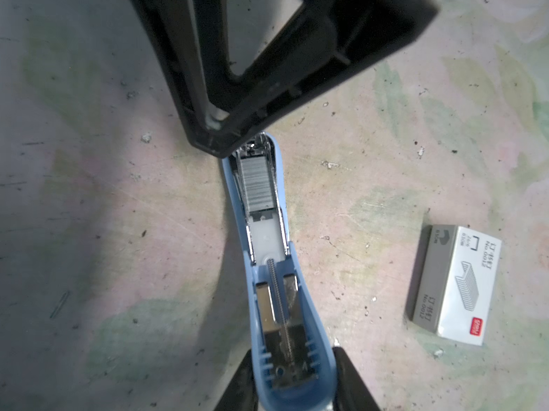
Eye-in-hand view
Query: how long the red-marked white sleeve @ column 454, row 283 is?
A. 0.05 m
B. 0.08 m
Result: A.
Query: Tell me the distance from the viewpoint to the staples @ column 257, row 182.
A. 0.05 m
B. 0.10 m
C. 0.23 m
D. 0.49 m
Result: B.
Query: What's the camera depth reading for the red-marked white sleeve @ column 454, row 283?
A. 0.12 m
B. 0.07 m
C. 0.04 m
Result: A.
